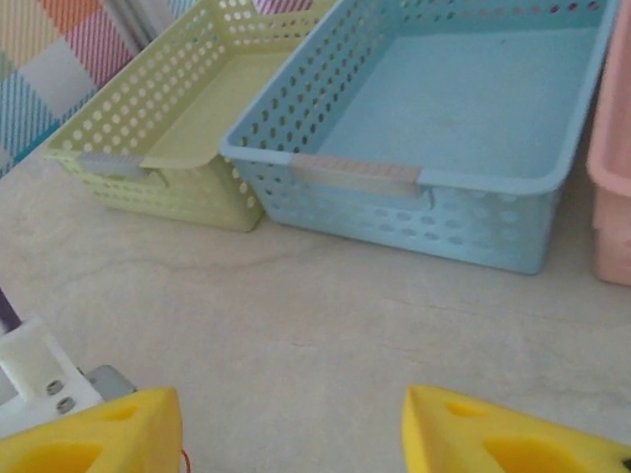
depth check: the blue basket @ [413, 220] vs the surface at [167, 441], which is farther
The blue basket @ [413, 220] is further away.
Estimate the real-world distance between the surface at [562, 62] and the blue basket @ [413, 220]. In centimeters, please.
They're about 22.2 cm apart.
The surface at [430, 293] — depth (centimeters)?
It's roughly 30.3 cm from the lens.
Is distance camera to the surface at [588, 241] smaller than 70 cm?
Yes.
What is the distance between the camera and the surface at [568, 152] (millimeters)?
Its depth is about 233 mm.
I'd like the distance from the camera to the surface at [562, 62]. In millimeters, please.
That's 402 mm.
